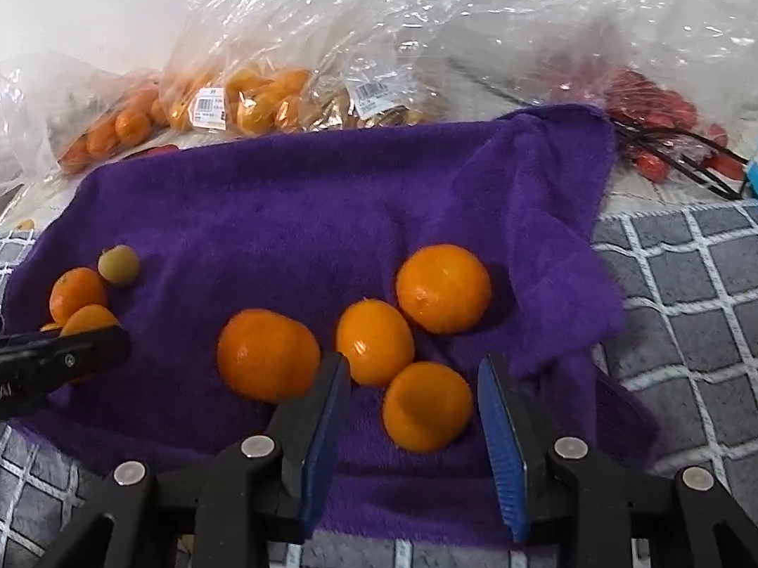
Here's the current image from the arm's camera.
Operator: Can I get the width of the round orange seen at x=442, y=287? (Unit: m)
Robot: Approximately 0.041m
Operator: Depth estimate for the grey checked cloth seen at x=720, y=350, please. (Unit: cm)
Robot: Approximately 16.7cm
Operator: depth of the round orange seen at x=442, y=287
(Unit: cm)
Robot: Approximately 17.7cm
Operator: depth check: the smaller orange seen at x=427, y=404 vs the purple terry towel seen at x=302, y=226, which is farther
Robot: The purple terry towel
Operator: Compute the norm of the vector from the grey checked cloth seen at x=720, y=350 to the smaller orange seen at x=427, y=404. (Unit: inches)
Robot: Approximately 5.7in
